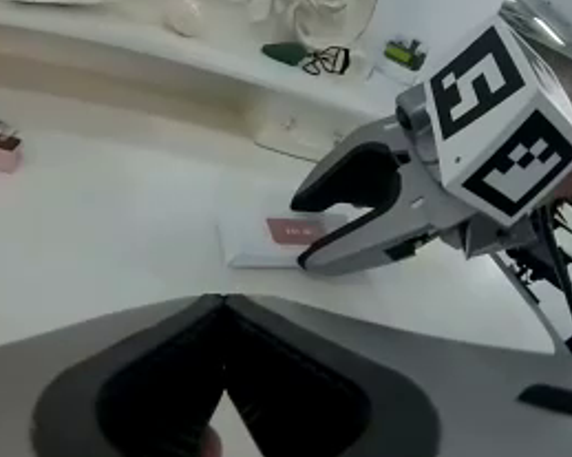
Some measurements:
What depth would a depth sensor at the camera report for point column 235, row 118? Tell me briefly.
Close to 40.0 cm.
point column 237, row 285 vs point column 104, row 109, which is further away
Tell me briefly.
Farther: point column 104, row 109
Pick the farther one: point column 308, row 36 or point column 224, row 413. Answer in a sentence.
It's point column 308, row 36.
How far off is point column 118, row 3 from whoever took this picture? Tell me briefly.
Around 27.2 cm.
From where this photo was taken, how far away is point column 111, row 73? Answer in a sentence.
The depth is 34.2 cm.
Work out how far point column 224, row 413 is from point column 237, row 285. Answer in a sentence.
It comes to 8.2 cm.
